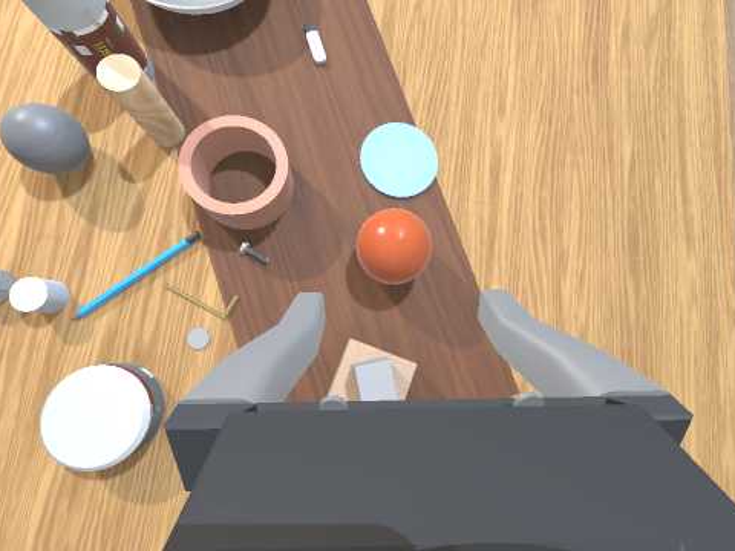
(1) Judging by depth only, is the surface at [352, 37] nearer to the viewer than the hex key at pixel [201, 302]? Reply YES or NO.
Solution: NO.
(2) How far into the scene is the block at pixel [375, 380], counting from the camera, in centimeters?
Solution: The depth is 29.5 cm.
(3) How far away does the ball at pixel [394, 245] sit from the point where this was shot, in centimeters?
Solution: Depth: 30.6 cm.
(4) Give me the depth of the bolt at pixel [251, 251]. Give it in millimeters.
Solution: I'd estimate 357 mm.
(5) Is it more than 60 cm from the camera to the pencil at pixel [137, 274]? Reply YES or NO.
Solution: NO.
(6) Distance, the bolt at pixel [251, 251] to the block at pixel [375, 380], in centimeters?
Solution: About 17.8 cm, straight-line.
